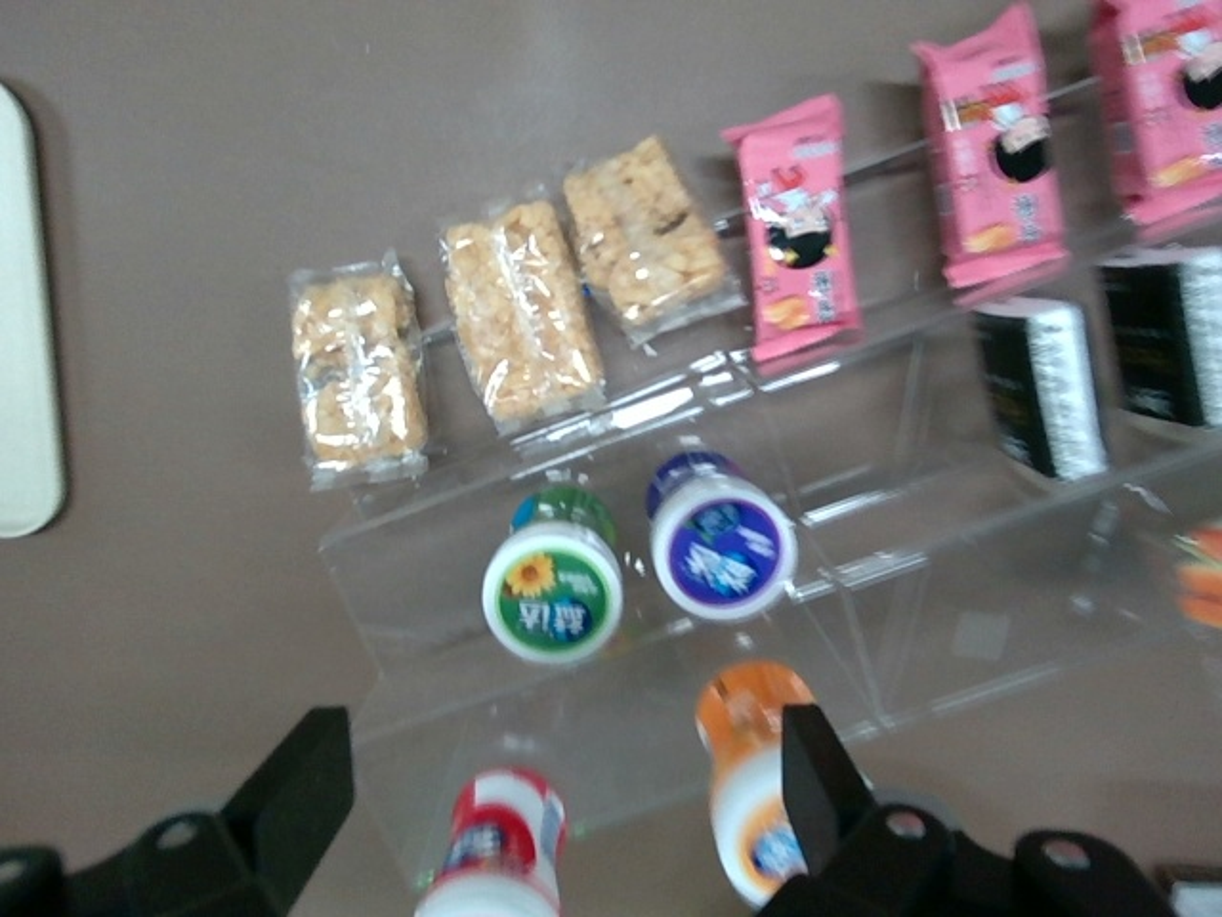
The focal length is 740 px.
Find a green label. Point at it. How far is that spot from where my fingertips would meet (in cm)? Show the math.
Where the fingertips would meet: at (573, 712), depth ≈ 15.5 cm
Green label: at (554, 597), depth ≈ 28.8 cm
Ahead = object depth − fingertip depth = 28.8 − 15.5 = 13.3 cm
Right of the fingertips ≈ -1.5 cm
Down from the fingertips ≈ 0.0 cm
Distance = √(ahead² + right² + down²) = √(13.3² + (-1.5)² + 0.0²) = 13.4 cm
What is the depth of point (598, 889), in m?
0.51
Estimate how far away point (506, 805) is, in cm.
30.4
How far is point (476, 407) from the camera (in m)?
0.44
